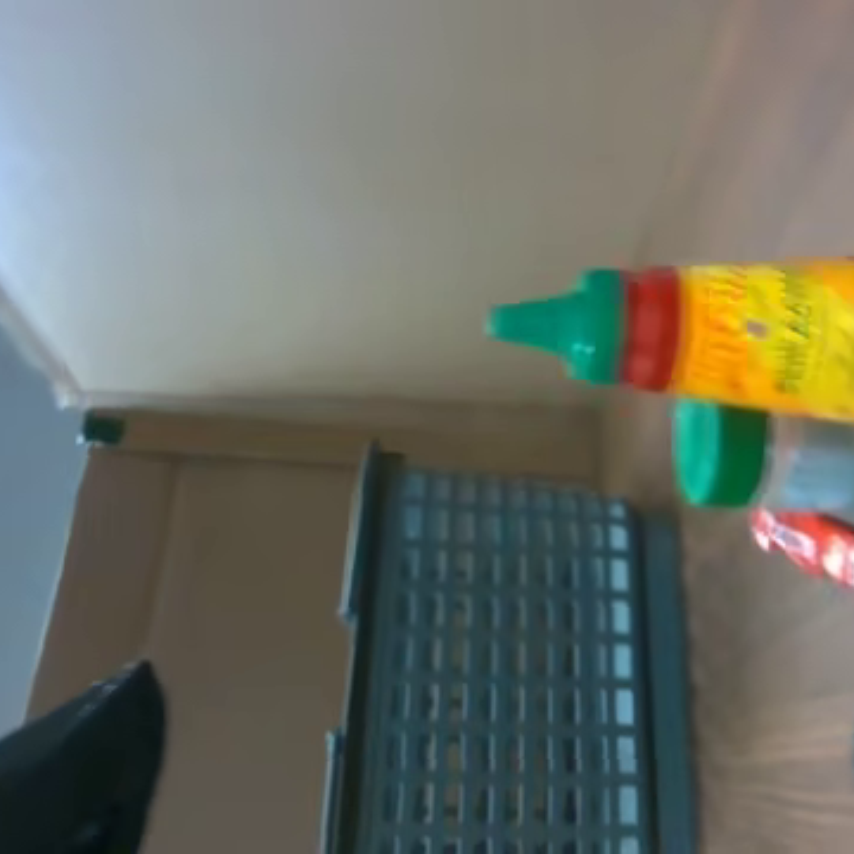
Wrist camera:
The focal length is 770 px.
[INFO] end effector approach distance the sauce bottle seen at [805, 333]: 6.7 inches
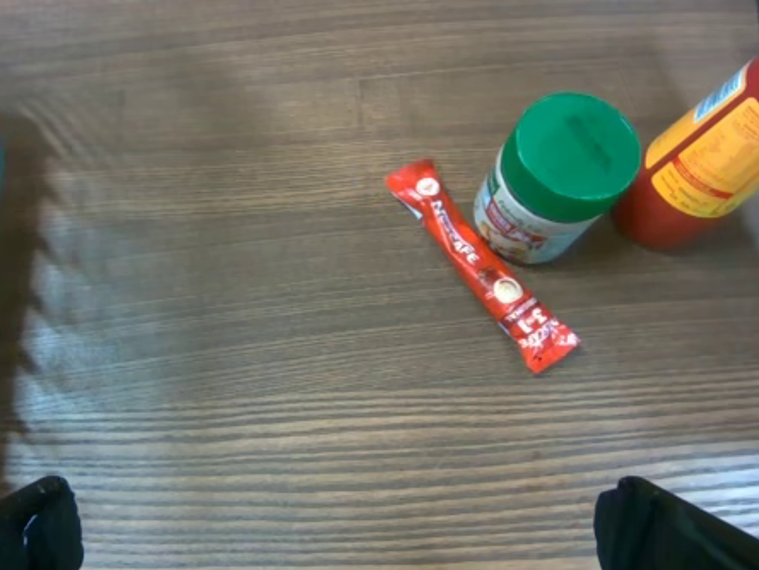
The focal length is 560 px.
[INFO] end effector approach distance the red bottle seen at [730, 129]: 8.2 inches
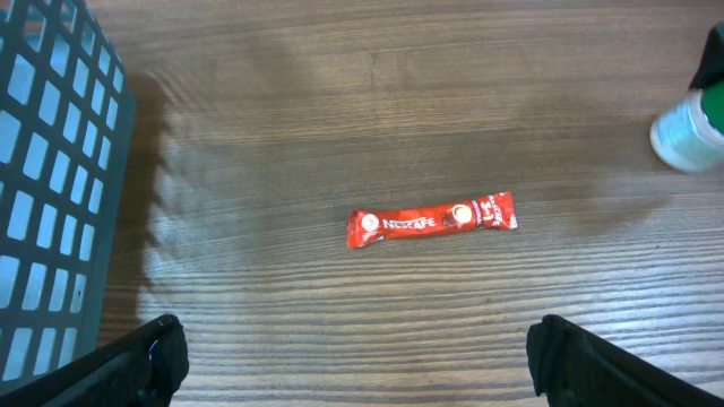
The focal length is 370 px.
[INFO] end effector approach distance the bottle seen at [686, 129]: 10.0 inches
